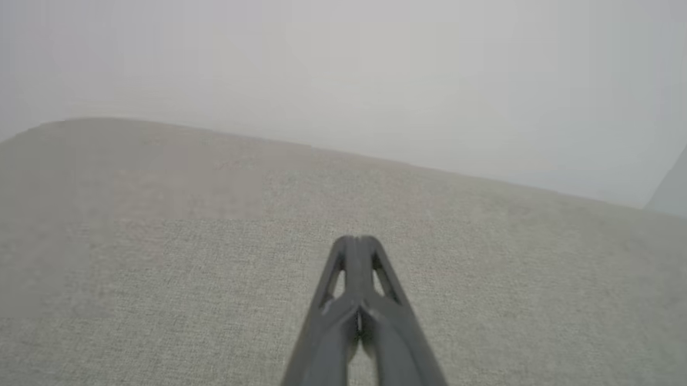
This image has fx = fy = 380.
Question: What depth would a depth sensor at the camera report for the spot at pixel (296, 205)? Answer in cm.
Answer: It's about 35.4 cm away.

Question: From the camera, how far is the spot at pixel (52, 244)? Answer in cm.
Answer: 27.4 cm.

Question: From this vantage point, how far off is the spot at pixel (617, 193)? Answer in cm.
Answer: 73.9 cm, roughly.

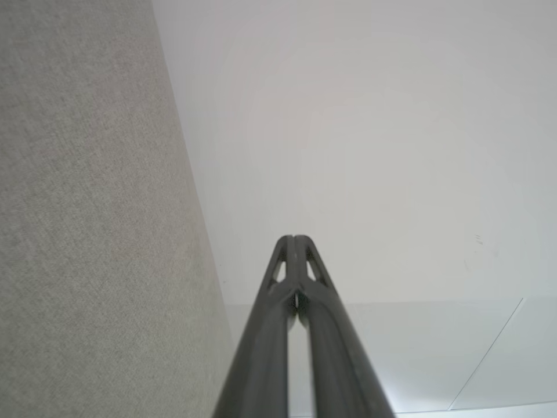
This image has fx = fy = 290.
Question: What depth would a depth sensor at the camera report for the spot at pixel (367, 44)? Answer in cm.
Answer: It's about 45.3 cm away.

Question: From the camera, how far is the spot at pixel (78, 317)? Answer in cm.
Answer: 19.5 cm.

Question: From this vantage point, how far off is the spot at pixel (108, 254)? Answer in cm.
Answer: 22.3 cm, roughly.

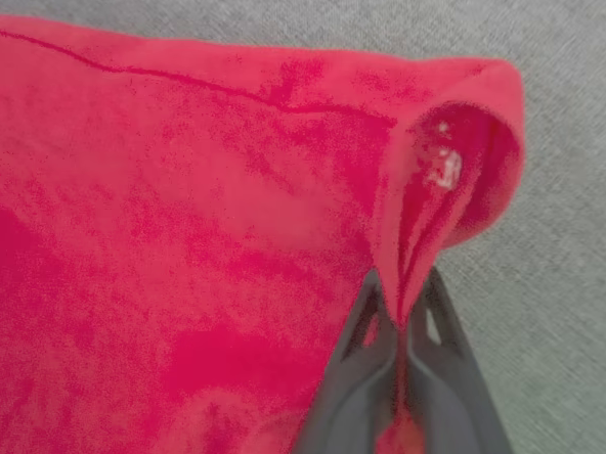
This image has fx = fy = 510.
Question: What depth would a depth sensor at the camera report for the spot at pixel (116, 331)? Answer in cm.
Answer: It's about 16.4 cm away.

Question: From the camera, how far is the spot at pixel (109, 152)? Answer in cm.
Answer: 16.4 cm.

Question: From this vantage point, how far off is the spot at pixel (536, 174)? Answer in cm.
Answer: 15.7 cm, roughly.

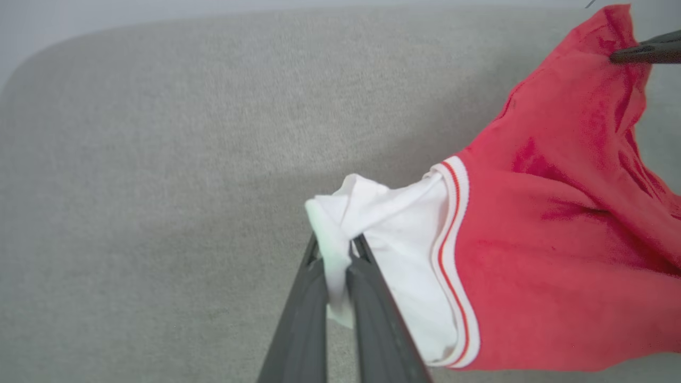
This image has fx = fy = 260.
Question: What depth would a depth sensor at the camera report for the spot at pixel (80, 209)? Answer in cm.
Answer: It's about 23.3 cm away.

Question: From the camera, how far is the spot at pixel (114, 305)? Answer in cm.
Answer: 20.5 cm.

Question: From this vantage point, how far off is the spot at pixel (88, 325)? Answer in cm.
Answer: 20.0 cm, roughly.

